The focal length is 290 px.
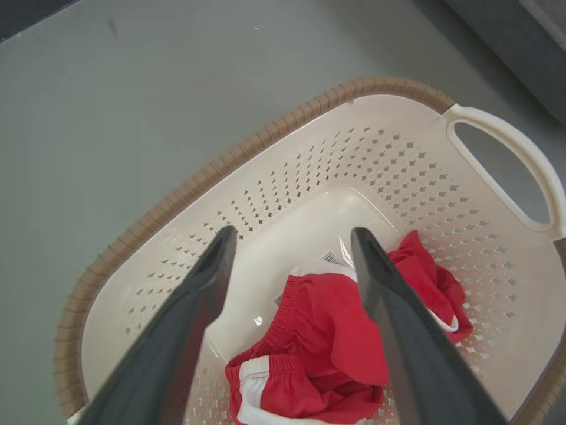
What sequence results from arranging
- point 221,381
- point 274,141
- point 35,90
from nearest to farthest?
point 274,141
point 221,381
point 35,90

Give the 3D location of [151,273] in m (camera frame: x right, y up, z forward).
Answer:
(-0.083, -0.039, 0.183)

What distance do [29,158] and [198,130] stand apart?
0.190 m

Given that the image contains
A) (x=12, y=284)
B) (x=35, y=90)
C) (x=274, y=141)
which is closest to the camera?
(x=274, y=141)

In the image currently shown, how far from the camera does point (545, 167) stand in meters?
0.167

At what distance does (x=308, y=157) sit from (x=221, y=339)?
200 mm

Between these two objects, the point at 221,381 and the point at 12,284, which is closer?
the point at 221,381

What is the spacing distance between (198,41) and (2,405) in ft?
1.510

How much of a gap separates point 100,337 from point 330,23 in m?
0.444

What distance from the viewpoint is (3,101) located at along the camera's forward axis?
0.333 metres

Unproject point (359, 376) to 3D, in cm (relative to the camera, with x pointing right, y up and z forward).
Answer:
(5.6, -11.9, 19.9)

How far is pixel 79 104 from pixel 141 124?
0.249 feet

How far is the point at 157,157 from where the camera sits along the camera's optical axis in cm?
33.8

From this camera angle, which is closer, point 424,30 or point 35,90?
point 35,90

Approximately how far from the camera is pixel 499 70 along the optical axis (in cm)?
41.0

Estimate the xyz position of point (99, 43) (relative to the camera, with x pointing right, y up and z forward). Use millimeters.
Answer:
(-226, 209, 359)

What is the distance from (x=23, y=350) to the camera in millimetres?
281

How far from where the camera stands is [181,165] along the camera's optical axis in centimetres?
33.8

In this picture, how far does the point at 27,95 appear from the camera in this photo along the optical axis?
1.105 feet

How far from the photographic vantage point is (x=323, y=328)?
0.745 feet

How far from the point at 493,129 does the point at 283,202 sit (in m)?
0.172

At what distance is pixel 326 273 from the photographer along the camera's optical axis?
242 mm

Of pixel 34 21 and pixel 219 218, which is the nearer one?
pixel 219 218
